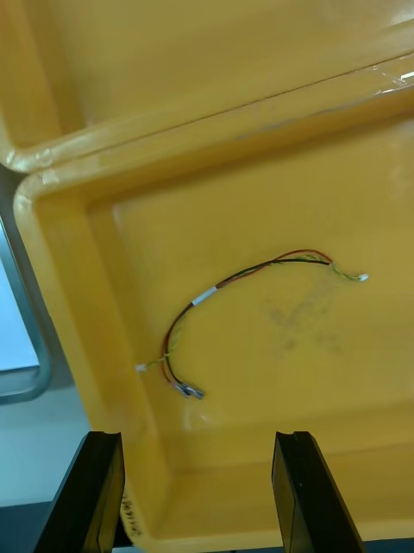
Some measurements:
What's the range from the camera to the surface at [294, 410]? Close to 29.6 cm.
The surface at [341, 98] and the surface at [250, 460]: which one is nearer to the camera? It's the surface at [341, 98].
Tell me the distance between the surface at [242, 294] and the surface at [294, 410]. Straight line: 11.4 cm.
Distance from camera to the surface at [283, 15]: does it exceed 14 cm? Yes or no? yes
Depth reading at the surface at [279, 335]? 28.3 cm.
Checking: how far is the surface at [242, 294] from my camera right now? 27.9 cm from the camera.
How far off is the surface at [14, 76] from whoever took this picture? It's roughly 22.8 cm from the lens.
